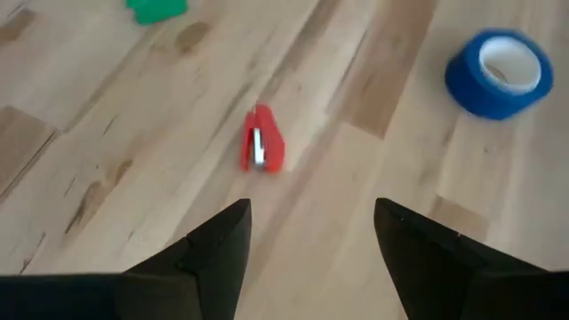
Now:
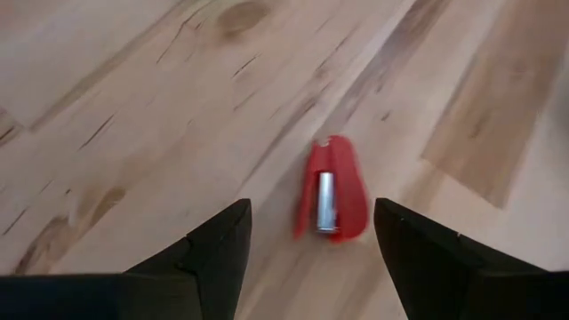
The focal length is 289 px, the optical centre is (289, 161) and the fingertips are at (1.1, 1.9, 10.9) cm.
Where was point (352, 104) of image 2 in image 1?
[276, 83]
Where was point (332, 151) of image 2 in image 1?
[258, 116]
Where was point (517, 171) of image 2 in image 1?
[394, 112]
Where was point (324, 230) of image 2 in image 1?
[259, 163]
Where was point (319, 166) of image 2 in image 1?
[251, 126]
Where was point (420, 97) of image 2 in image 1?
[323, 70]
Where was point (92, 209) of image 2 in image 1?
[114, 174]
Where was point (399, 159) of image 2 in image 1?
[310, 115]
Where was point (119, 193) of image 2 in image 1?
[129, 162]
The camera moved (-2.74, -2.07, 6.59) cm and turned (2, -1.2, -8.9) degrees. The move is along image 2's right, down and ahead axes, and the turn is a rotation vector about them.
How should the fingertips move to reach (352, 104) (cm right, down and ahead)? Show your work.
In image 1: (276, 83)
Lens distortion: small
Corrected for the turn = (276, 83) rotated by (-2, 1.2, 8.9) degrees = (293, 93)
Shift in x = 293 - 352 = -59 px
Pixels from centre = 293 - 289 = 4 px
Depth = (focal length * move right - pixels from centre * move ahead) / shift = (289 * (-2.74) - 4 * 6.59) / (-59) = (-791.86 - 26.36) / (-59) = -818.22 / (-59) = 13.9 cm
Right of the camera = (x - centre x) * depth / focal length = (352 - 289) * 13.9 / 289 = 3.0 cm
Down from the camera = (y - centre y) * depth / focal length = (104 - 161) * 13.9 / 289 = -2.7 cm
Offset = (right, down, depth) - fingertips = (3.0, -2.7, 13.9) - (1.1, 1.9, 10.9) = (1.9, -4.6, 3.0) cm
Between the fingers? no
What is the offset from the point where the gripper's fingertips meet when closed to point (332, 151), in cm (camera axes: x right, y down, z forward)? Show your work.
In image 1: (258, 116)
Lens distortion: small
Corrected for the turn = (258, 116) rotated by (-2, 1.2, 8.9) degrees = (271, 123)
Shift in x = 271 - 332 = -61 px
Pixels from centre = 271 - 289 = -18 px
Depth = (focal length * move right - pixels from centre * move ahead) / shift = (289 * (-2.74) - (-18) * 6.59) / (-61) = (-791.86 - (-118.62)) / (-61) = -673.24 / (-61) = 11.0 cm
Right of the camera = (x - centre x) * depth / focal length = (332 - 289) * 11.0 / 289 = 1.6 cm
Down from the camera = (y - centre y) * depth / focal length = (151 - 161) * 11.0 / 289 = -0.4 cm
Offset = (right, down, depth) - fingertips = (1.6, -0.4, 11.0) - (1.1, 1.9, 10.9) = (0.5, -2.3, 0.1) cm
Between the fingers? no
